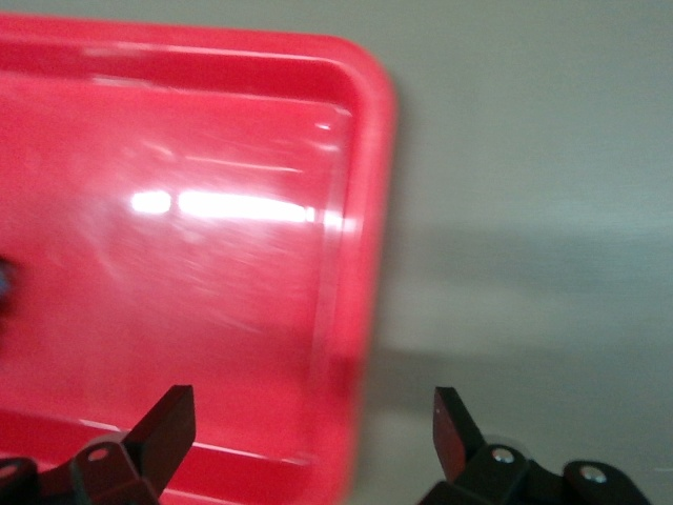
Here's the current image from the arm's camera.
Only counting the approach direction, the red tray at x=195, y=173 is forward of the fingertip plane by 89 millimeters.
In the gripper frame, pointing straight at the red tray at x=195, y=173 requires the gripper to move up.
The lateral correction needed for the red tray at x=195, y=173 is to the left.
